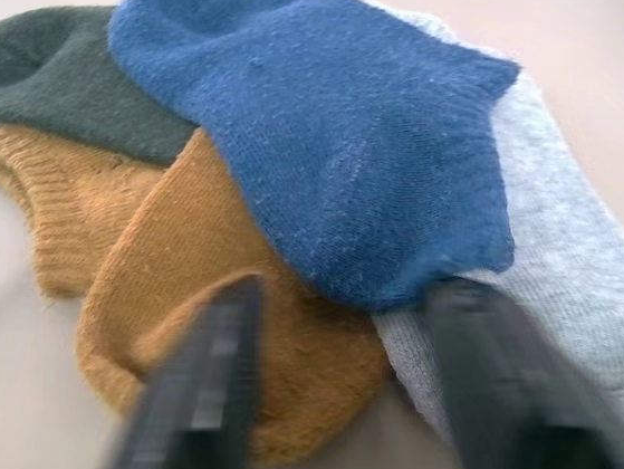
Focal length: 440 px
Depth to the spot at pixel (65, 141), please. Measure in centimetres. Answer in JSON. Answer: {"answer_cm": 13.9}
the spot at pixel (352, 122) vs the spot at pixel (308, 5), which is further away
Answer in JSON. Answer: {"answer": "spot at pixel (308, 5)"}
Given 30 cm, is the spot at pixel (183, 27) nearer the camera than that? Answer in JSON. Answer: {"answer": true}
